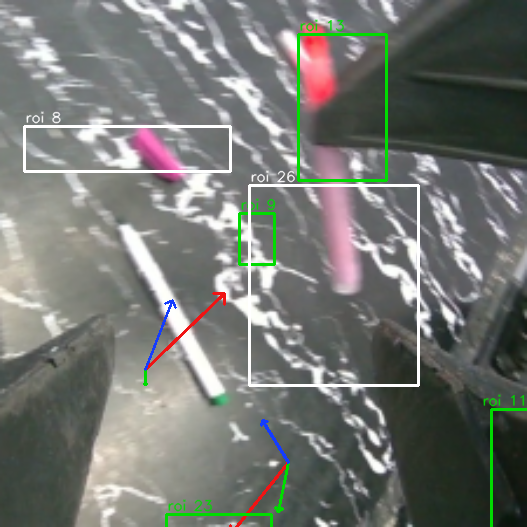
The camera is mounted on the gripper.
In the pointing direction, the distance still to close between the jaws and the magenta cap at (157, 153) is 18.1 cm.
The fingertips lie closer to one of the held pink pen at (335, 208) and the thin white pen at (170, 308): the held pink pen.
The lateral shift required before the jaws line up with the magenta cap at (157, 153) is 5.9 cm to the left.
